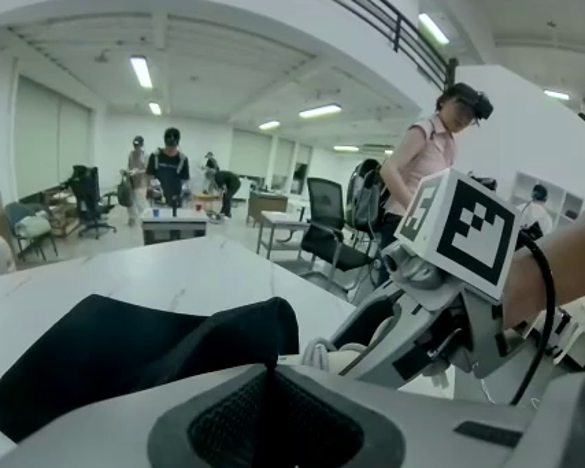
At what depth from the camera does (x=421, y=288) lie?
14.3cm

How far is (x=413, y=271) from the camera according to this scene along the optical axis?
15.1 cm

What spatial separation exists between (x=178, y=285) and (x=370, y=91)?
12.844 ft

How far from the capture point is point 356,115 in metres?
4.21

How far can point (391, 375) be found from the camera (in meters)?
0.12

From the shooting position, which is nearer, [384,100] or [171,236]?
[171,236]

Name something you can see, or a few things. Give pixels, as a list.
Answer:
- black fabric (114,357)

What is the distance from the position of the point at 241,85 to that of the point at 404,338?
4571 mm

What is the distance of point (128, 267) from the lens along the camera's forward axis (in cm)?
35.5

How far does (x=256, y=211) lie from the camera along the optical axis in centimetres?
445.5

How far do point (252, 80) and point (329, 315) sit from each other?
4.17m

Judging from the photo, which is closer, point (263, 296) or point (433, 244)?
point (433, 244)

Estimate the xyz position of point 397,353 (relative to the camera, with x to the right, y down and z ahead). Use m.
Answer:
(0.076, 0.080, 0.124)

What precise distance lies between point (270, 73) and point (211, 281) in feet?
12.33

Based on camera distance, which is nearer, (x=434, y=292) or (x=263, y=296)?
(x=434, y=292)

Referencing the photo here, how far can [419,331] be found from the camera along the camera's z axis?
4.78 inches

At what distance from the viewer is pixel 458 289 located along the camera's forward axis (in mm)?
113

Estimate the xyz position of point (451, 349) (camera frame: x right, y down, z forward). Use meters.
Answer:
(0.127, 0.085, 0.128)
